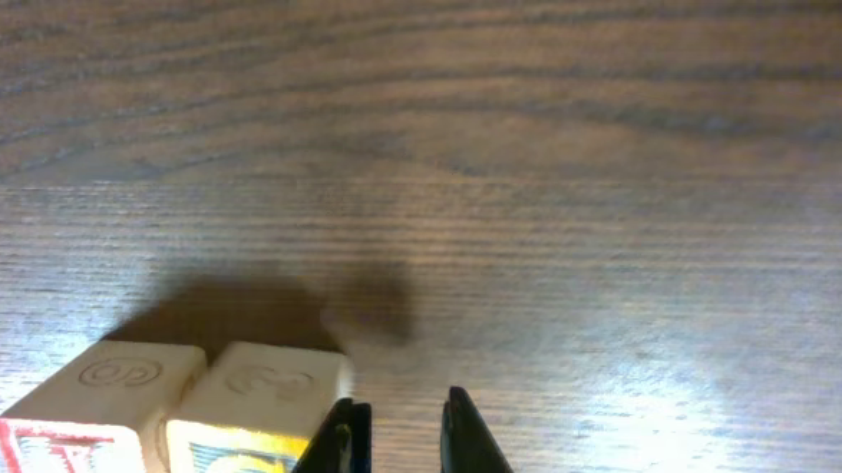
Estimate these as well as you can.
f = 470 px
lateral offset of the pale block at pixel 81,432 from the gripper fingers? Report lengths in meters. left: 0.059
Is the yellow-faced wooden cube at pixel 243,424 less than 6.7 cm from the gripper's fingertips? Yes.
